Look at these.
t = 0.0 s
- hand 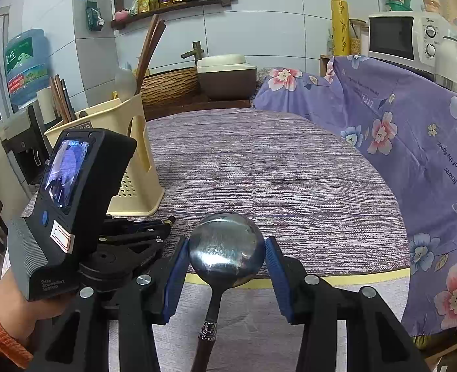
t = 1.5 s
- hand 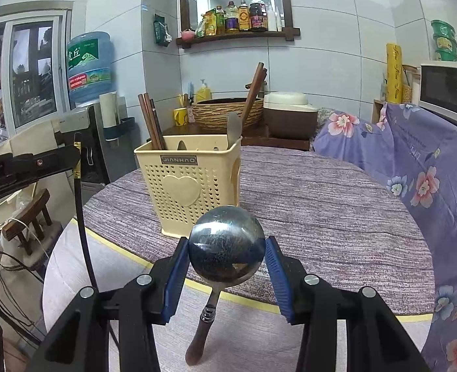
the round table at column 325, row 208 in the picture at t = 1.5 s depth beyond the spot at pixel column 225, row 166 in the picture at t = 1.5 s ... 129 millimetres
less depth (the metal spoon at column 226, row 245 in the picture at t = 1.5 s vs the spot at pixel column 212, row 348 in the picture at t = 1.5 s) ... the metal spoon at column 226, row 245 in the picture at t = 1.5 s
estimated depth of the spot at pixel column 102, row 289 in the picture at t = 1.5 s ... 220 millimetres
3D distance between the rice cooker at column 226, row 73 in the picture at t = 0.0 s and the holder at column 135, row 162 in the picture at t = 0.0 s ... 582 millimetres
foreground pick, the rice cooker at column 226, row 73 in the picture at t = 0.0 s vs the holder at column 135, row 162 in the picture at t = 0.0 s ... the holder
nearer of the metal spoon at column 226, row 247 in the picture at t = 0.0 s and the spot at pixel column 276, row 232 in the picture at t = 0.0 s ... the metal spoon at column 226, row 247 in the picture at t = 0.0 s
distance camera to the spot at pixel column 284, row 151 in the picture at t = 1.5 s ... 637 millimetres
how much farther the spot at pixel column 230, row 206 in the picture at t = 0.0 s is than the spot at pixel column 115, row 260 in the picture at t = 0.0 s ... 157 millimetres
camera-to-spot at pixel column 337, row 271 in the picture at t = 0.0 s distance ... 165 millimetres
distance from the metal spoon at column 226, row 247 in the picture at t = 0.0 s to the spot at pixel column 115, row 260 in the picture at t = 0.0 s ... 71 millimetres
